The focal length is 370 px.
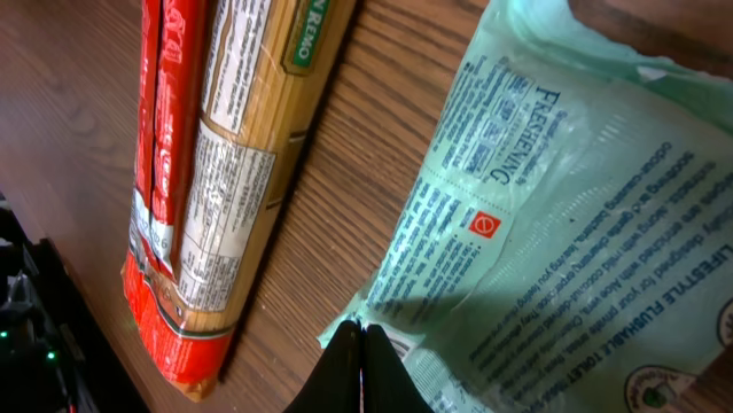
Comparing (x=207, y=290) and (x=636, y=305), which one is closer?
(x=636, y=305)

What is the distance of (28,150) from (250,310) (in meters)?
0.366

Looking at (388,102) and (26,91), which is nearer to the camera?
(388,102)

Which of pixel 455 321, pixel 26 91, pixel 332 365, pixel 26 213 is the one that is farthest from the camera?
pixel 26 213

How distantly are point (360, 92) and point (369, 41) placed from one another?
0.015 metres

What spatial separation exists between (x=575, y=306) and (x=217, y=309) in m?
0.136

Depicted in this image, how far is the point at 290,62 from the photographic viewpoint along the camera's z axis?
0.106 meters

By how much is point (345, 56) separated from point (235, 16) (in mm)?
36

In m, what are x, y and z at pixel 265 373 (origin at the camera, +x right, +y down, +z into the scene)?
(-0.050, 0.083, 0.185)

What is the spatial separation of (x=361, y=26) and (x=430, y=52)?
2.6 centimetres

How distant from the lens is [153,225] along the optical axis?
0.456 ft

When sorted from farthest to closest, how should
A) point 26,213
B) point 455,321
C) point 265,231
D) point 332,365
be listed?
point 26,213 > point 265,231 > point 455,321 > point 332,365

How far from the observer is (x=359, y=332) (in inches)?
3.40

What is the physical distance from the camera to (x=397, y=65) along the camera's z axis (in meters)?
0.110

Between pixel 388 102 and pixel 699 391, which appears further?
pixel 388 102

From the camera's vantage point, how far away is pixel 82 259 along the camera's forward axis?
333 mm

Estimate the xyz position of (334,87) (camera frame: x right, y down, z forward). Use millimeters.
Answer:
(-11, -40, 126)

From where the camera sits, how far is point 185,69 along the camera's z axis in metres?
0.108

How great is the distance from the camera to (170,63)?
107mm

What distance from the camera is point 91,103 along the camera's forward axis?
256 millimetres

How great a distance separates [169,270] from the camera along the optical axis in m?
0.149

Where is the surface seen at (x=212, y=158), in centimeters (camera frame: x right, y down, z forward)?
(-5.0, -1.6, 12.2)
